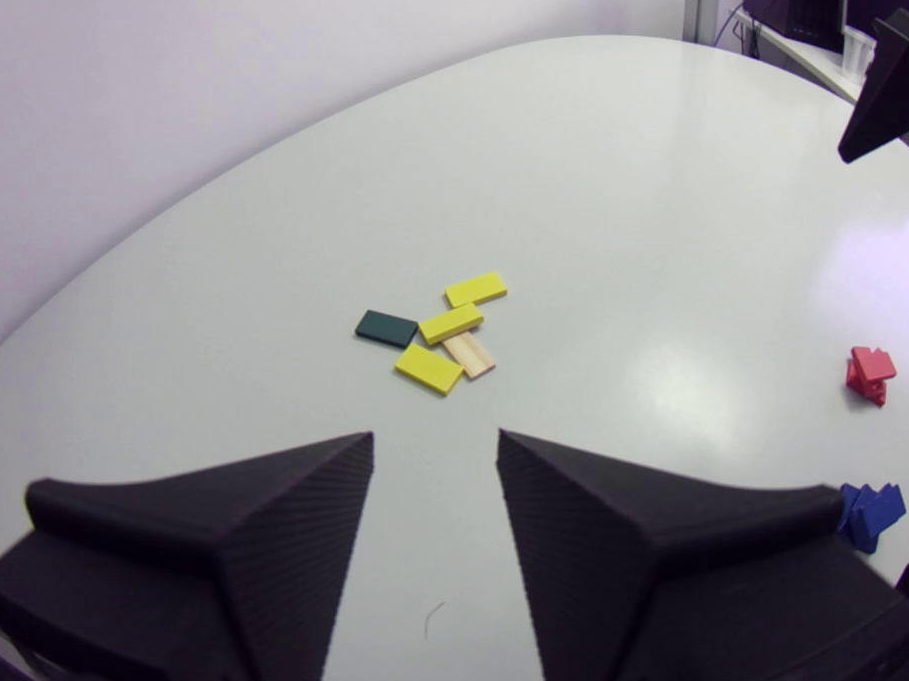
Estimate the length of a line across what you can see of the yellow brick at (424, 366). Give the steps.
True size ≈ 4.1 cm
Endpoints: (401, 354), (456, 382)
Size in pixels = √((456 − 401)² + (382 − 354)²) = 62 px
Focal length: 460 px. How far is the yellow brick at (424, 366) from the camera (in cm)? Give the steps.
Depth = focal length × true size / size in pixels = 460 × 4.1 / 62 = 30.4 cm
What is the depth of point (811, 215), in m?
0.339
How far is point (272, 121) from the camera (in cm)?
55.7
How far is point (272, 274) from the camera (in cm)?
38.6
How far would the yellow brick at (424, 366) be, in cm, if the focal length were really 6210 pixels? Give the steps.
Depth = focal length × true size / size in pixels = 6210 × 4.1 / 62 = 410.7 cm
